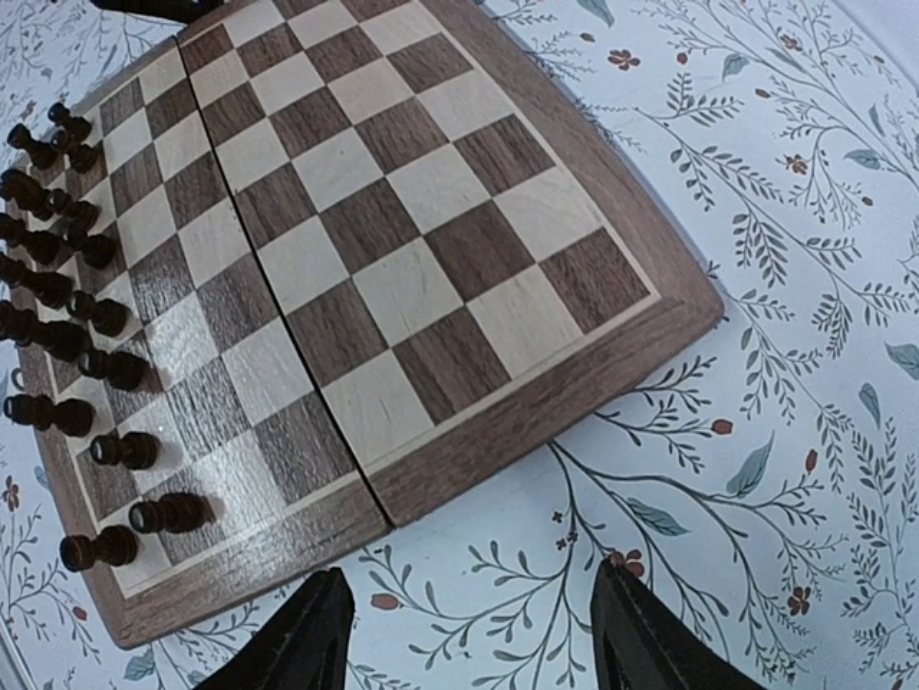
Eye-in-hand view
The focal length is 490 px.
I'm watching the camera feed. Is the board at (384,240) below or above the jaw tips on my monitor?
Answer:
above
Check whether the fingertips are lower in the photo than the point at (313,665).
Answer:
no
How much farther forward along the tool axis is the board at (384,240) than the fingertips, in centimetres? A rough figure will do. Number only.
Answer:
12
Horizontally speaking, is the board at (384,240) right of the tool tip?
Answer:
no
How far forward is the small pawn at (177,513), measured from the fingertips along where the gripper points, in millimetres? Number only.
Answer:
50
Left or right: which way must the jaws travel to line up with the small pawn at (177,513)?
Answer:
left
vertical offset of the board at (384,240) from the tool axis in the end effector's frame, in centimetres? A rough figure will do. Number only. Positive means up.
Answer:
4
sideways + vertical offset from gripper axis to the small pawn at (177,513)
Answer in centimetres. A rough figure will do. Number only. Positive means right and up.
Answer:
[-11, -4]
